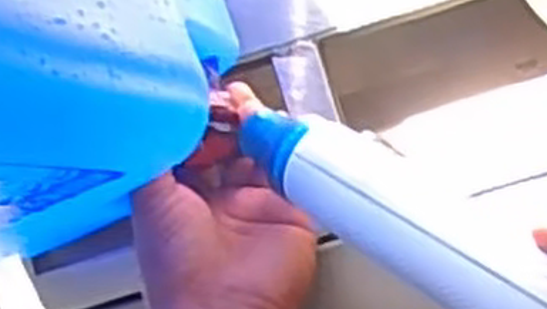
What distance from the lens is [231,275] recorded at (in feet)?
1.557

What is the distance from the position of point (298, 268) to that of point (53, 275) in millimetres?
175

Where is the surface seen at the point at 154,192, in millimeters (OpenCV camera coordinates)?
(-53, 17, 480)

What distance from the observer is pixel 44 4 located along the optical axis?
0.289m

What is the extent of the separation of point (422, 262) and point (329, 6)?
7.49 inches

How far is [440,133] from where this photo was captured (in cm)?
56.9

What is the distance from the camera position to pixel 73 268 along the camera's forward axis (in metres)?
0.607

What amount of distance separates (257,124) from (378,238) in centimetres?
9.2

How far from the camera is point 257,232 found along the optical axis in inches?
19.90

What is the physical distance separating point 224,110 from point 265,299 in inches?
3.83

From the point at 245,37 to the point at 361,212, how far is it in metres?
0.178

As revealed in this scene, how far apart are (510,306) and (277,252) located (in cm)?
13.7

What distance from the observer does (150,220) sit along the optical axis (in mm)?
478

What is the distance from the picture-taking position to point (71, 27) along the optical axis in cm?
30.5

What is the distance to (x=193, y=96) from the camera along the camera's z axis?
1.346 feet

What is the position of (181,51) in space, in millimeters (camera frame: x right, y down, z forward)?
(-34, -38, 395)

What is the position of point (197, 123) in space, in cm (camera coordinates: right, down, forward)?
(-3.0, -1.2, 42.7)

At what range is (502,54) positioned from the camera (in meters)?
0.629
